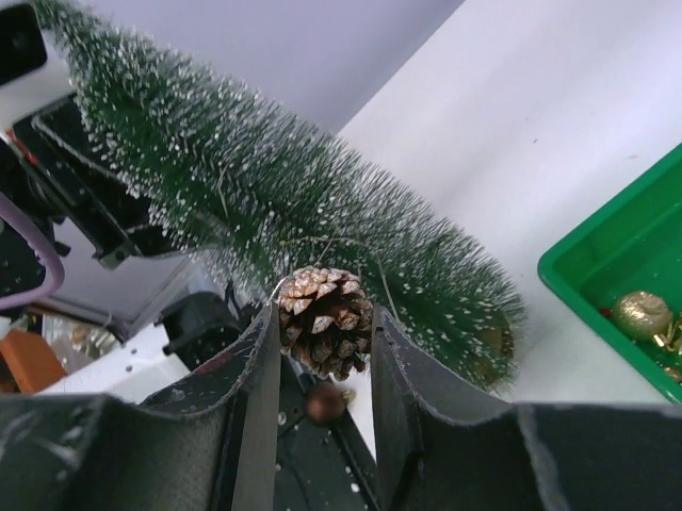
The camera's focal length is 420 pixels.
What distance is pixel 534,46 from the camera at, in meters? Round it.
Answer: About 0.51 m
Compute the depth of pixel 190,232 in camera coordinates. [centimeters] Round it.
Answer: About 21 cm
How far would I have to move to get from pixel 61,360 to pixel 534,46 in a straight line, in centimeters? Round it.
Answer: About 84 cm
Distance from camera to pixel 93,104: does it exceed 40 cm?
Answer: No
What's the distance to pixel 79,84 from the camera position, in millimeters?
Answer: About 176 mm
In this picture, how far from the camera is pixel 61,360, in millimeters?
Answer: About 683 mm
